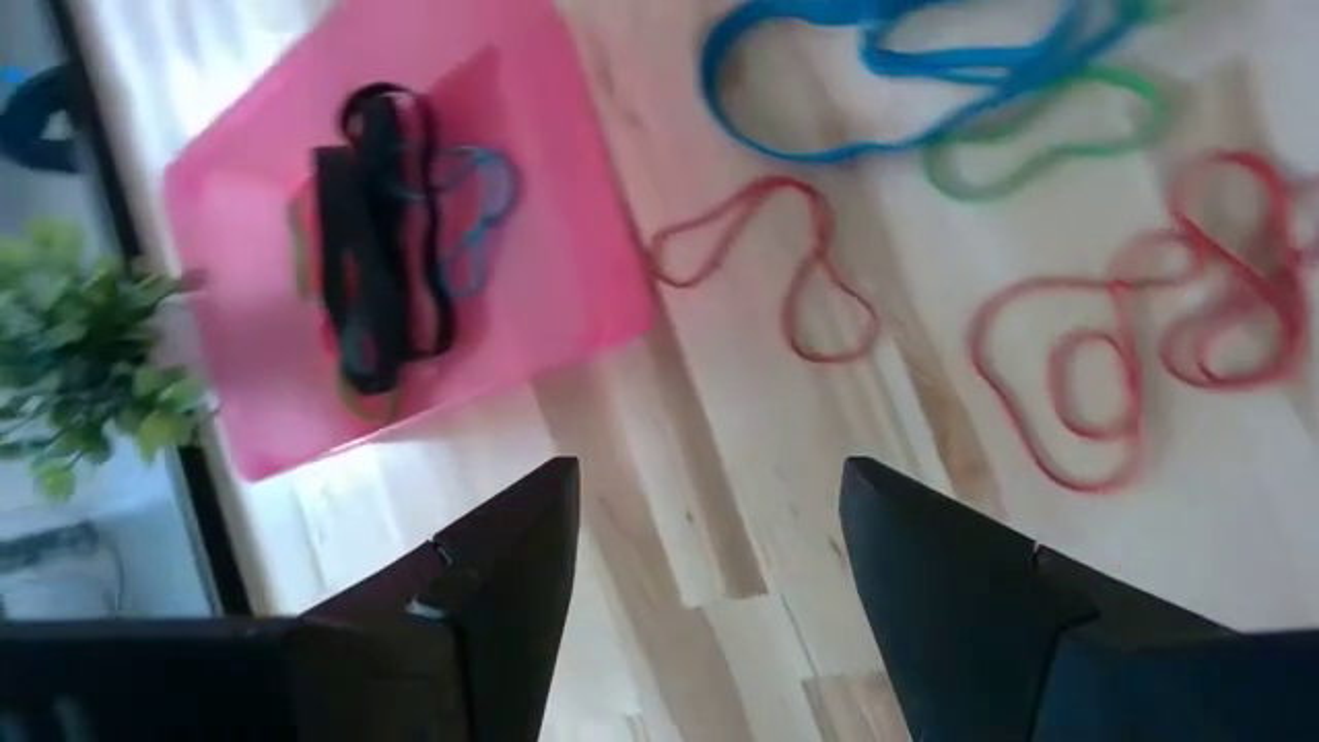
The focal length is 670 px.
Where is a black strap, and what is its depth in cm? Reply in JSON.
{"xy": [367, 196], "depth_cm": 35.6}
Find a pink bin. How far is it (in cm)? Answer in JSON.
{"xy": [483, 52], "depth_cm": 33.5}
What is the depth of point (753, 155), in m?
0.276
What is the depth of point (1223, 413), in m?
0.209
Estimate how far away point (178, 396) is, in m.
0.374
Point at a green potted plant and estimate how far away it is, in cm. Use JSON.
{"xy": [89, 392], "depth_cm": 36.8}
